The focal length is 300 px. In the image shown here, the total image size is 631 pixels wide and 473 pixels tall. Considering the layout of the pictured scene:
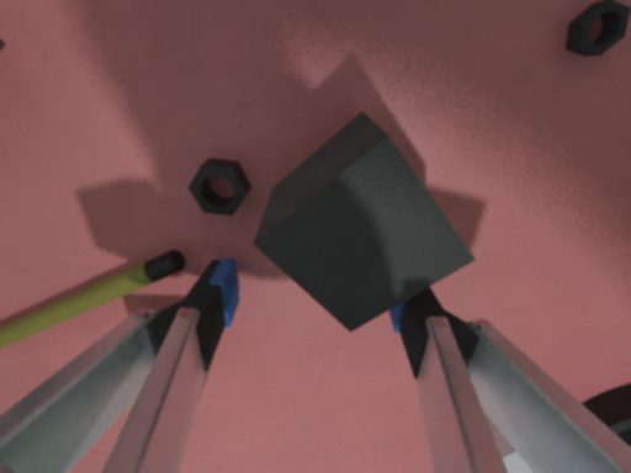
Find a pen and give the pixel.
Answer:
(94,297)

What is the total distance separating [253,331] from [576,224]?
0.531 feet

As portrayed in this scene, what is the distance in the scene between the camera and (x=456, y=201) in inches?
5.01

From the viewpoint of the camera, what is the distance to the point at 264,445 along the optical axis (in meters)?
0.221

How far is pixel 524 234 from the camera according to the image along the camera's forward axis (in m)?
0.135

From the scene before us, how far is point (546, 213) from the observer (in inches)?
5.12

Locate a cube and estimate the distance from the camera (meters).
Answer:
(359,227), 0.082 meters

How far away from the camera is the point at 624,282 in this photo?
0.148 meters

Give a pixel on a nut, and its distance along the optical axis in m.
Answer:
(211,196), 0.121 m

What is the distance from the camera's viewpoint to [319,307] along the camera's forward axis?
0.156 m

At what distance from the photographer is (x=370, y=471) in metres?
0.240

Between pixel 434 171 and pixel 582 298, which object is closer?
pixel 434 171

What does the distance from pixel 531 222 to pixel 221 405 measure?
0.206 m

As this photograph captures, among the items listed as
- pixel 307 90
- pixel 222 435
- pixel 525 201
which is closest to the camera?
pixel 307 90

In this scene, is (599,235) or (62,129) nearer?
(62,129)

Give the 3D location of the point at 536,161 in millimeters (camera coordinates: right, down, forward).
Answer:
(87, -29, 119)

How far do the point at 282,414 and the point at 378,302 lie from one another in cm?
15.1

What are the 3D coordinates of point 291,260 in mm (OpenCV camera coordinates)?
(-7, 7, 87)

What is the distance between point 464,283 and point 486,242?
24 mm

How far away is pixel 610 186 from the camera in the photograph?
0.124 metres
